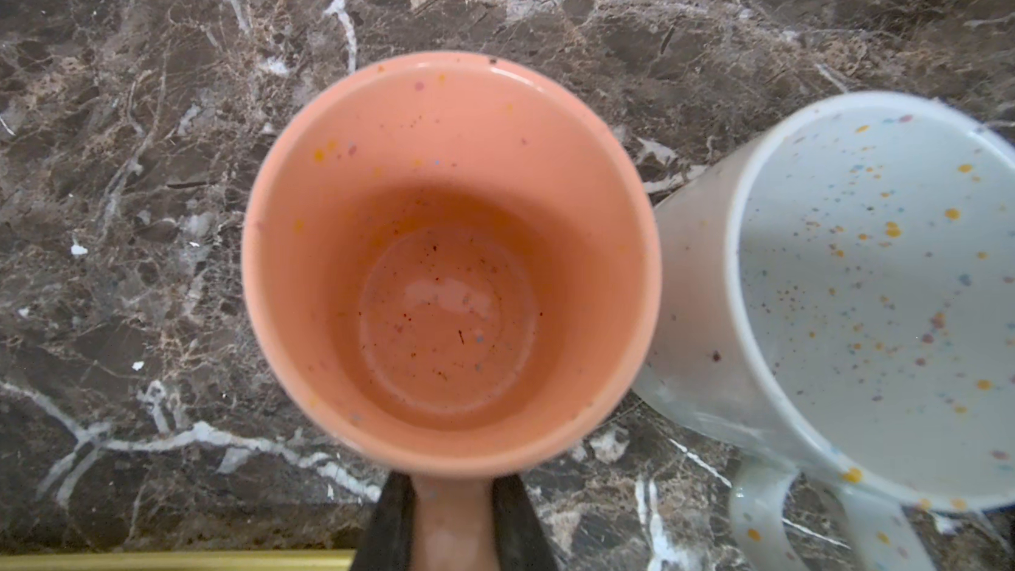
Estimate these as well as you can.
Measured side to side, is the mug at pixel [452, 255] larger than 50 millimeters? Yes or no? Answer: yes
